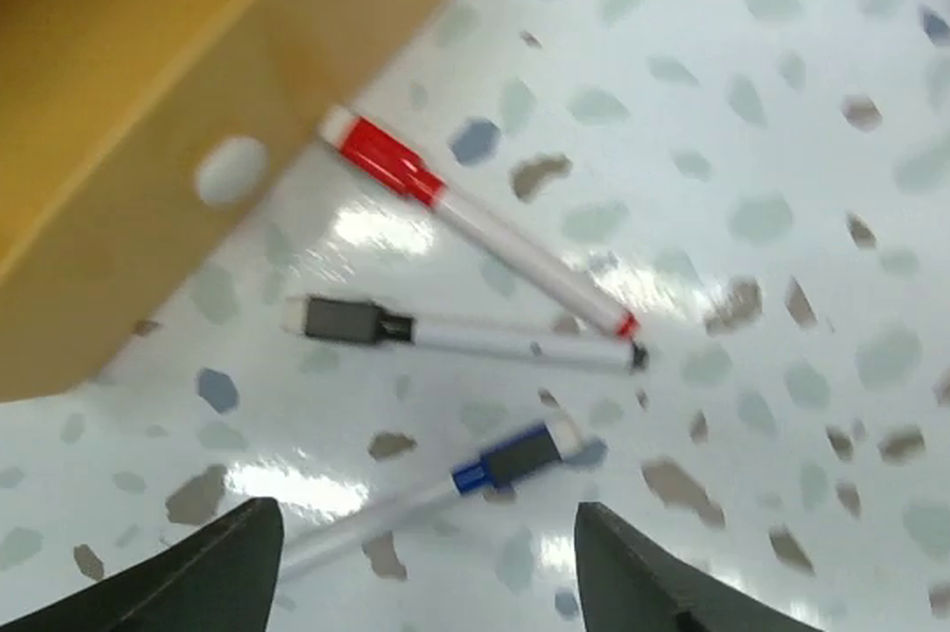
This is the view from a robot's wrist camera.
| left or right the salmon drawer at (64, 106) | left |
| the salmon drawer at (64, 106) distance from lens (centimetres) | 21.4 |
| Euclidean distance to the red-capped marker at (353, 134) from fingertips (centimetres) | 12.1 |
